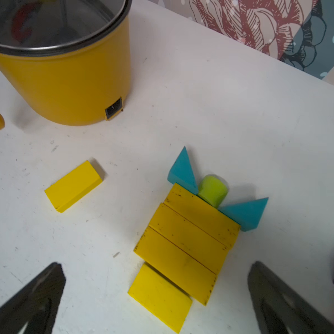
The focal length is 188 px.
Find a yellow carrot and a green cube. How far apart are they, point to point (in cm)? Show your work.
Yellow carrot: pixel (188, 231), depth ≈ 21.5 cm
Green cube: pixel (212, 191), depth ≈ 23.2 cm
Offset in the image plane ≈ 5.2 cm
Depth offset = 23.2 - 21.5 = 1.7 cm
Distance = √(offset in the image plane² + depth offset²) = √(5.2² + 1.7²) = 5.5 cm
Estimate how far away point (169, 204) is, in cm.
22.5
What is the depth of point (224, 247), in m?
0.210
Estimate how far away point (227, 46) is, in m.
0.365
